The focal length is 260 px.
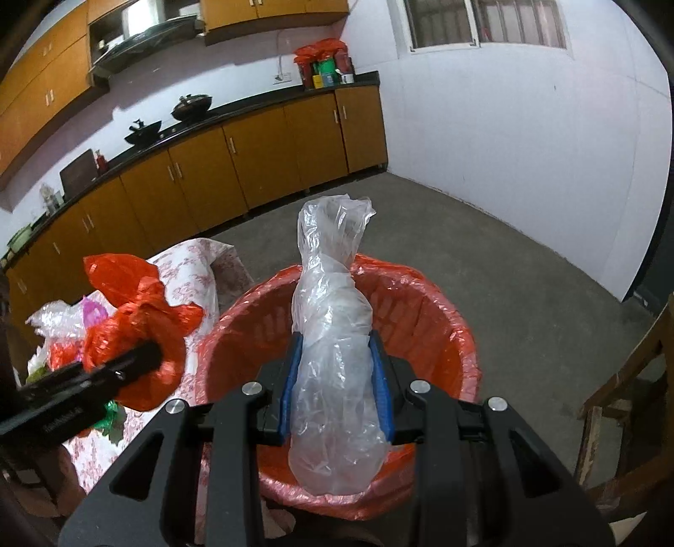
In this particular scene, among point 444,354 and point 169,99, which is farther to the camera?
point 169,99

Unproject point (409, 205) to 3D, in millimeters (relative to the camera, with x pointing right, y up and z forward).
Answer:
(443, 419, 1508)

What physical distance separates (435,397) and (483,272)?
3.509 feet

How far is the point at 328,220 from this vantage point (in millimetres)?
133

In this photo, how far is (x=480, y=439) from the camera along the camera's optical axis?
0.057 metres

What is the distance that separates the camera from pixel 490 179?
3.864 feet

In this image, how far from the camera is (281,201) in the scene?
1.813m

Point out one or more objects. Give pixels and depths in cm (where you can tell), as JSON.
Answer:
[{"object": "orange bag", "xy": [139, 328]}, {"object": "bin", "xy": [421, 316], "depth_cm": 29.1}, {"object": "grey floor", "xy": [506, 253], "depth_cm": 102.5}, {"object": "crumpled clear bag", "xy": [333, 358]}, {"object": "desk", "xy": [198, 261], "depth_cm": 44.8}]

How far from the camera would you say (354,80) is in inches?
66.27

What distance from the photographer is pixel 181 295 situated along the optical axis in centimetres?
35.5

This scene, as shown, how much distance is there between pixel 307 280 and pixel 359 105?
1.939 m

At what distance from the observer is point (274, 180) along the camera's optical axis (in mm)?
1668

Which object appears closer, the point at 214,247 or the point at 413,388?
the point at 413,388

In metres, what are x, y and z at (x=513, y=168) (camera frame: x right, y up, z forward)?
(0.890, 0.531, 1.003)

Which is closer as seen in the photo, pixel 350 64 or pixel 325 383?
pixel 325 383

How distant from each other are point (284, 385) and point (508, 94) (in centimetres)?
141.7

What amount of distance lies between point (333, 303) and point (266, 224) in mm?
1645

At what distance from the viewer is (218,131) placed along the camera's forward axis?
132.2 cm
